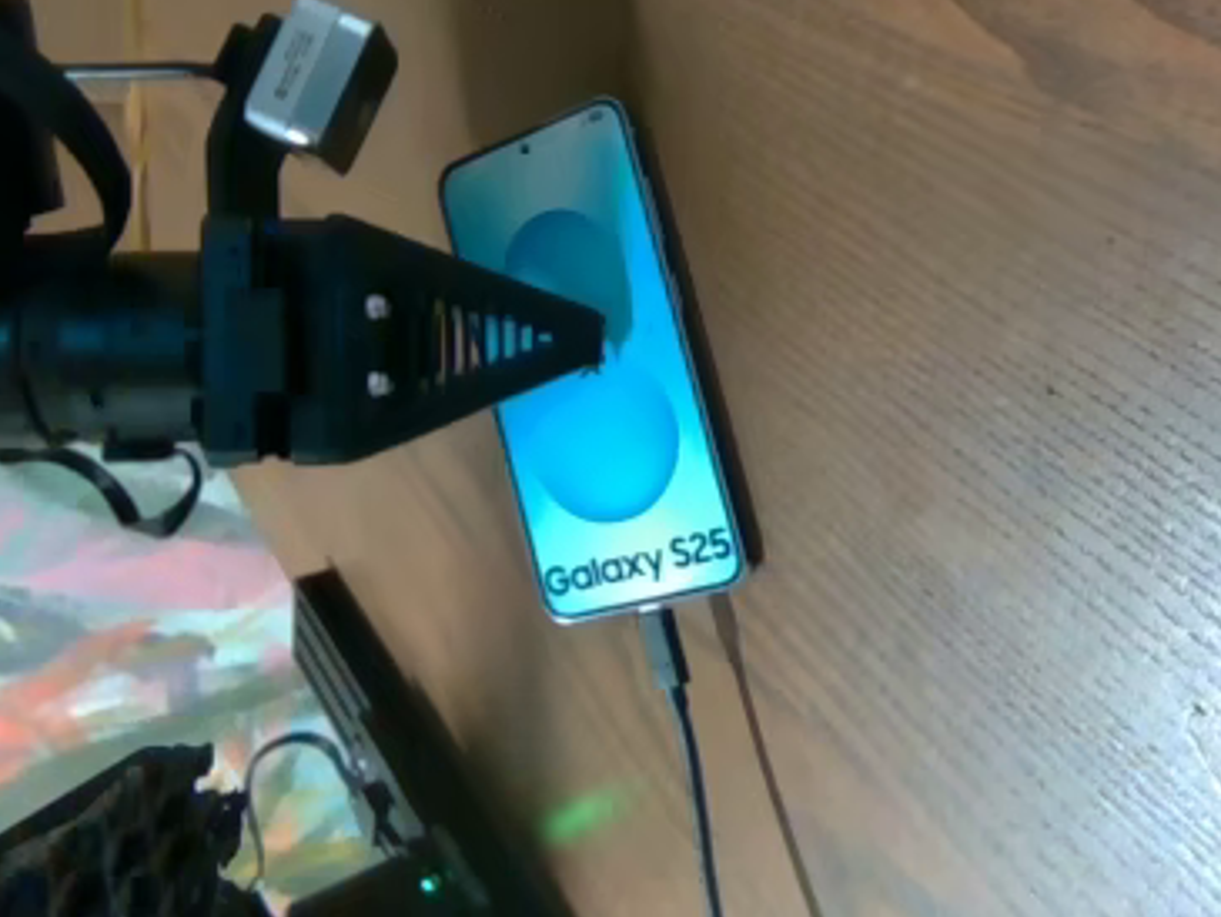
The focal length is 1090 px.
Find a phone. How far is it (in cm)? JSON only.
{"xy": [620, 460], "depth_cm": 32.2}
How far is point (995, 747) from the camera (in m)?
0.253
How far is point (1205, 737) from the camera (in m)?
0.210
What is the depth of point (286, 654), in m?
1.133
